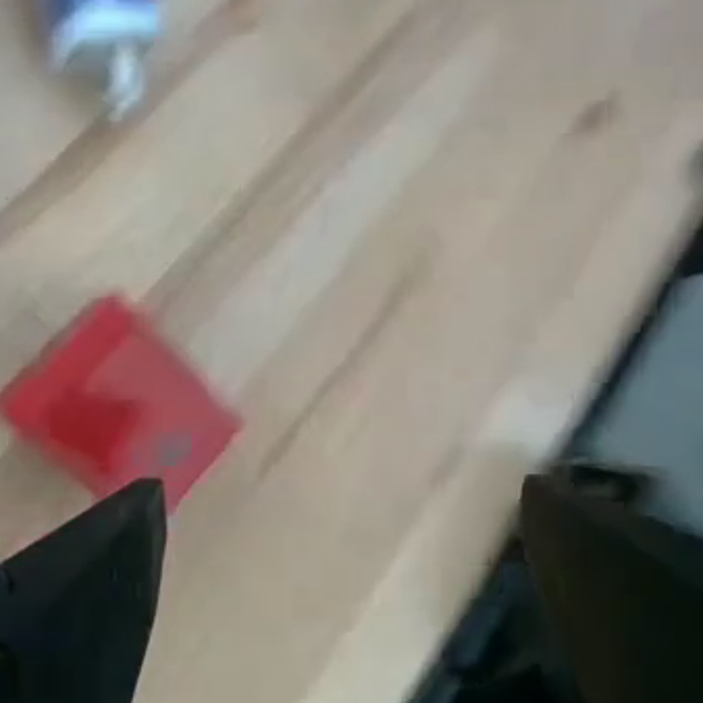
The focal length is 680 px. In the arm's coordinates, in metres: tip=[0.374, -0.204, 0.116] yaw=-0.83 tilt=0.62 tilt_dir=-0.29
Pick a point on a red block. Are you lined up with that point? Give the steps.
Red block: at (111, 404)
Where the gripper would land if it went straight down: (142, 438)
Error right in the image ≈ -0.009 m
Error up in the image ≈ 0.010 m
Image right, in the arm's axes = (cos(yaw), sin(yaw)) = (cos(-0.83), sin(-0.83)) = (0.675, -0.738)
Image up, in the arm's axes = (-sin(yaw), cos(yaw)) = (0.738, 0.675)
Move = error right × image right + error up × image up = -0.009 × (0.675, -0.738) + 0.010 × (0.738, 0.675) = (0.001, 0.013) m
Target = tip + move = (0.374, -0.204) + (0.001, 0.013) = (0.375, -0.191) m
Distance to move = √(0.001² + 0.013²) = 0.013 m
Lined up (within 0.02 m)? 0.013 < 0.02, so yes
